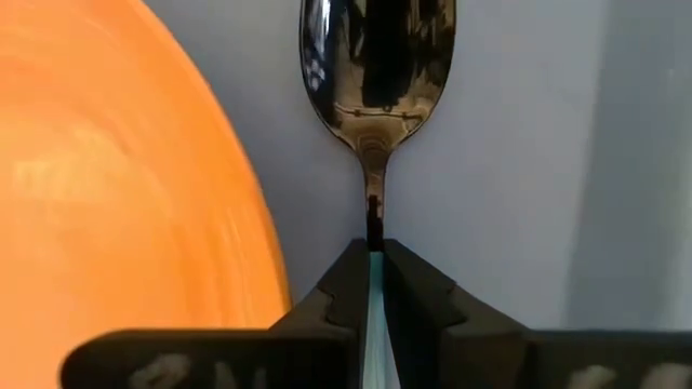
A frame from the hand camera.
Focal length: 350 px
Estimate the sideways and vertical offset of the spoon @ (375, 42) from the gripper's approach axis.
Go 0.2 cm left and 6.1 cm up.

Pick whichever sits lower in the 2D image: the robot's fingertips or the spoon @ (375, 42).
The robot's fingertips are lower in the 2D image.

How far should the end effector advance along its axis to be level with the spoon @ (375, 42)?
The spoon @ (375, 42) is 1.1 cm ahead.

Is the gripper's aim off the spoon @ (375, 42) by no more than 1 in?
no

